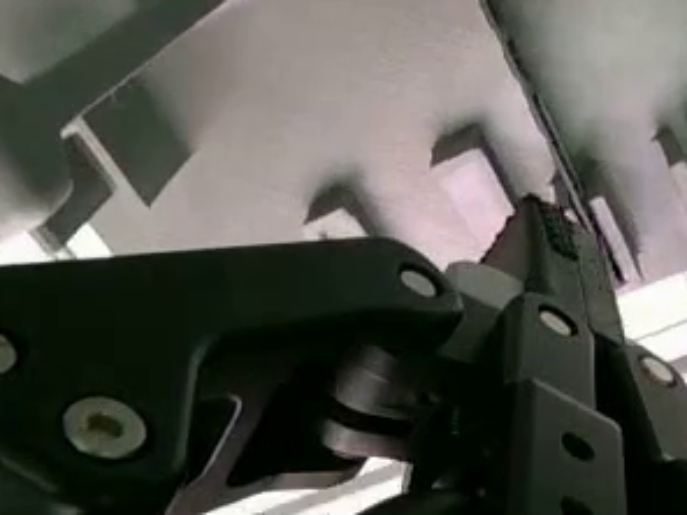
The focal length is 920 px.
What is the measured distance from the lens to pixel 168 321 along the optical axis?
0.306ft

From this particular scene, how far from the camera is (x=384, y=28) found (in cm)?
27.7

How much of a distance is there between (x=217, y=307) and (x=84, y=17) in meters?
0.218

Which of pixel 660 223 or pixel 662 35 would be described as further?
pixel 660 223

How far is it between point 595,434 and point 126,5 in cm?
23.3

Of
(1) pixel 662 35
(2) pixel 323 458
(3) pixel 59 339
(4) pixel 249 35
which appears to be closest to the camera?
(3) pixel 59 339

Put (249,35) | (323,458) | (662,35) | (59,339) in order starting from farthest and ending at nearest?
(249,35) → (662,35) → (323,458) → (59,339)

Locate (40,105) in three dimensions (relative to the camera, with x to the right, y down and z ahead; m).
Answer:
(-0.053, -0.026, 0.173)

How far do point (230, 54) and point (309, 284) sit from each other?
0.638 feet

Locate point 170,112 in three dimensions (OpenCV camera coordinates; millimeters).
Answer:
(-53, -45, 301)

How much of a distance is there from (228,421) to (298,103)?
7.92 inches

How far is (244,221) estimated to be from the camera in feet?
1.036

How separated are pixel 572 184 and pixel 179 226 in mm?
132

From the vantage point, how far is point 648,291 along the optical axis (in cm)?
31.0

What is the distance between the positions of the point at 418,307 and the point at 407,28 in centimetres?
17.9

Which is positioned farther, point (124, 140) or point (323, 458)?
point (124, 140)

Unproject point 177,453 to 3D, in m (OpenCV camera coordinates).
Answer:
(-0.014, 0.017, 0.079)

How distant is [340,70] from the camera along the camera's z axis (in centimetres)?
28.5

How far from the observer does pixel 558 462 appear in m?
0.088

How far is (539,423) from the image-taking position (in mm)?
92

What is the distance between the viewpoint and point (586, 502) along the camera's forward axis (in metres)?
0.084

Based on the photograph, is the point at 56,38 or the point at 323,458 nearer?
the point at 323,458

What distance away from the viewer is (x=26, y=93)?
17.2 cm
